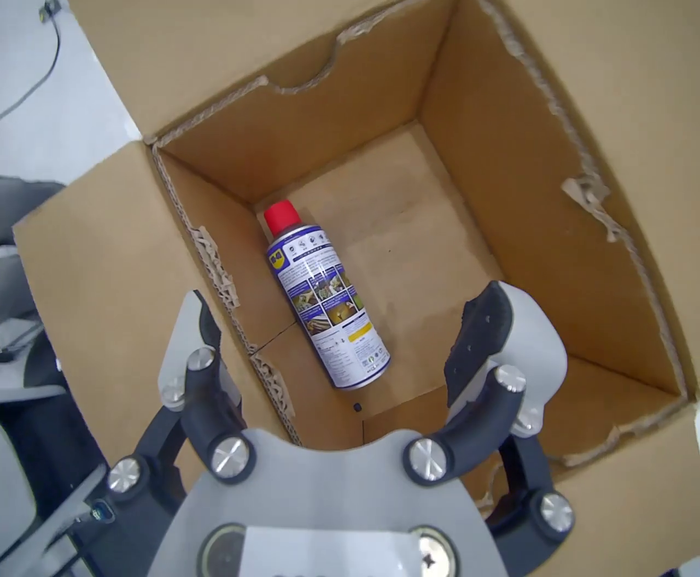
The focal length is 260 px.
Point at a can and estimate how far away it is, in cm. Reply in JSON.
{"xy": [322, 295], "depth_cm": 23.6}
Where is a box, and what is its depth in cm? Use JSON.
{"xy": [519, 164], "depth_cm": 18.3}
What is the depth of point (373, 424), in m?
0.289
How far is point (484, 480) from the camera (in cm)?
15.4
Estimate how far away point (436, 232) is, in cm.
28.9
